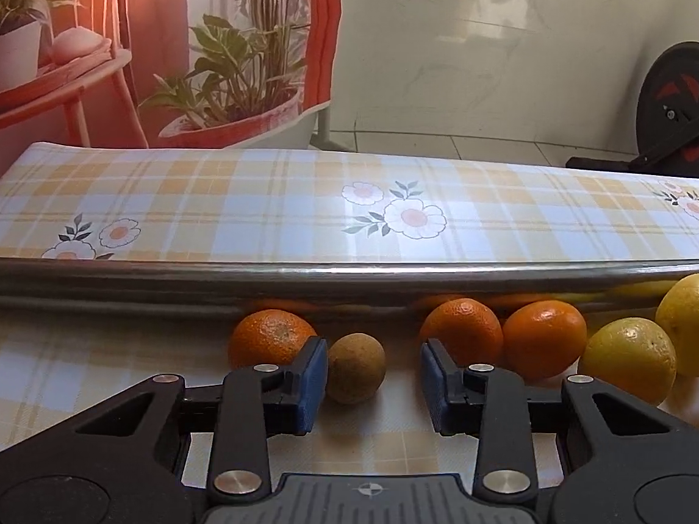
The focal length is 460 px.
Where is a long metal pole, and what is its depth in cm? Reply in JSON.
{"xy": [380, 276], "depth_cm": 20.1}
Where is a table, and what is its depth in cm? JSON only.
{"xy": [257, 199], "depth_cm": 28.4}
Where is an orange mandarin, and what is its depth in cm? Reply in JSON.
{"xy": [269, 337], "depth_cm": 16.5}
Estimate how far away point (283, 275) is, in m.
0.197
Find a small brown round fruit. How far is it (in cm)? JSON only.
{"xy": [355, 369], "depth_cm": 17.2}
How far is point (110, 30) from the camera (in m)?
0.565
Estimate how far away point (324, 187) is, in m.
0.301
